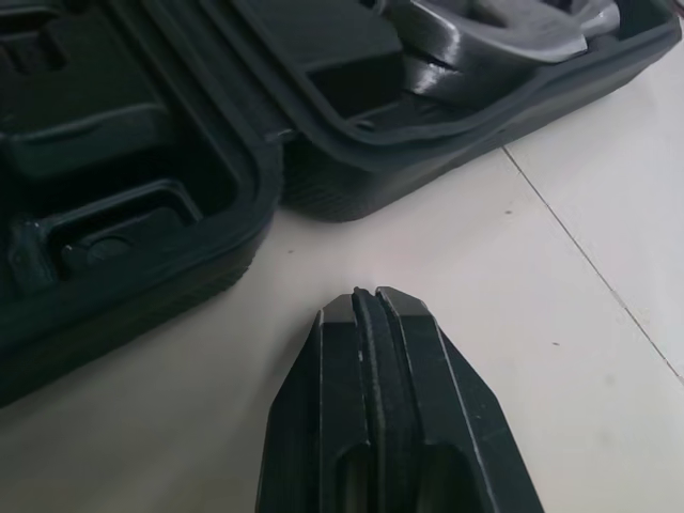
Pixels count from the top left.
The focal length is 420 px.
<question>Is it the spot at pixel x=370, y=119 or the spot at pixel x=97, y=182 that's farther from the camera?</question>
<answer>the spot at pixel x=370, y=119</answer>
<question>The spot at pixel x=236, y=131 is how far from the camera?</question>
<answer>It's roughly 7.6cm from the lens.</answer>
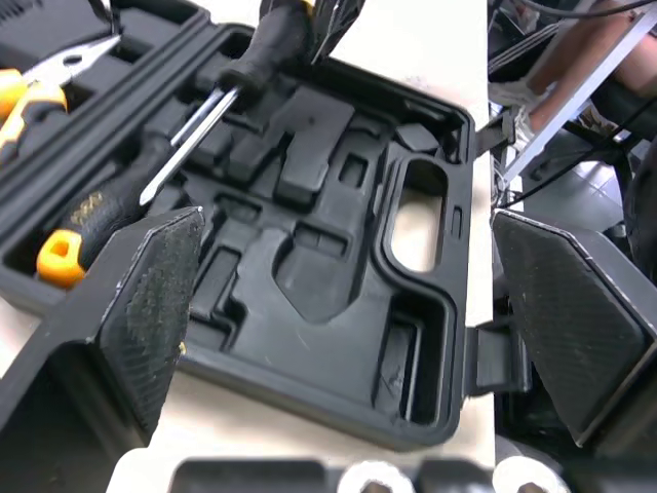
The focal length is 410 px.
<question>Is it the spot at pixel x=629, y=39 or the spot at pixel x=85, y=47 that's farther from the camera?</question>
<answer>the spot at pixel x=629, y=39</answer>
<question>The spot at pixel x=306, y=207 is how far from the camera?</question>
<answer>It's roughly 21.6cm from the lens.</answer>
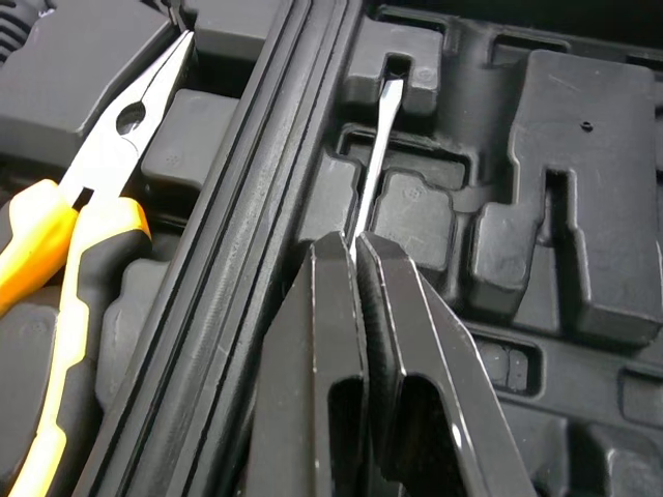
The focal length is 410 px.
<question>Is it the spot at pixel x=442, y=95 or the spot at pixel x=622, y=305 that's farther from the camera?</question>
<answer>the spot at pixel x=442, y=95</answer>
<question>The spot at pixel x=408, y=408 is how far from the camera?</question>
<answer>It's roughly 6.0cm from the lens.</answer>
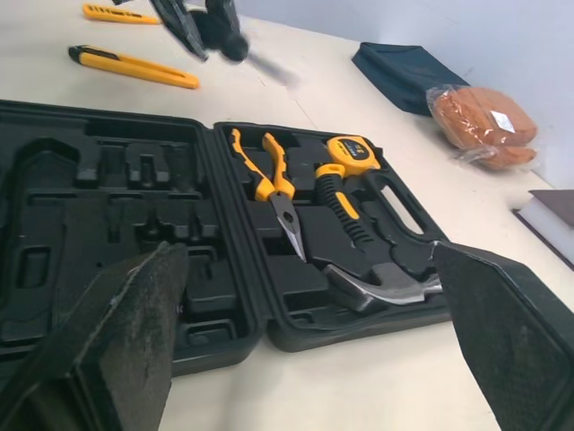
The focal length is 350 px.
<question>Is it the spot at pixel x=99, y=240 or the spot at pixel x=315, y=37 that's farther from the camera?</question>
<answer>the spot at pixel x=315, y=37</answer>
<question>The spot at pixel x=284, y=140 is how far from the camera?</question>
<answer>It's roughly 36.8cm from the lens.</answer>
